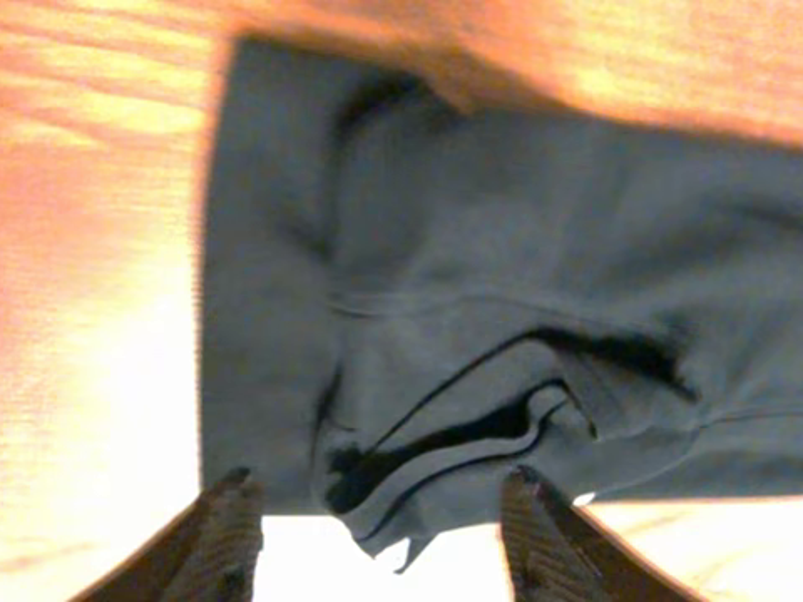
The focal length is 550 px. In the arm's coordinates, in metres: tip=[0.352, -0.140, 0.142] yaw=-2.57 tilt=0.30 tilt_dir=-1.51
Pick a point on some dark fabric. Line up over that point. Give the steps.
Dark fabric: at (584, 298)
Where the gripper would land: (327, 310)
Error right in the picture ≈ 0.121 m
Error up in the picture ≈ 0.004 m
Picture right, in the arm's axes = (cos(yaw), sin(yaw)) = (cos(-2.57), sin(-2.57)) = (-0.841, -0.541)
Picture up, in the arm's axes = (-sin(yaw), cos(yaw)) = (0.541, -0.841)
Move = error right × picture right + error up × picture up = 0.121 × (-0.841, -0.541) + 0.004 × (0.541, -0.841) = (-0.100, -0.069) m
Goal = tip + move = (0.352, -0.140) + (-0.100, -0.069) = (0.252, -0.209) m
Length of the move = √((-0.100)² + (-0.069)²) = 0.121 m
Already lined up (within 0.02 m)? 0.121 ≥ 0.02, so no
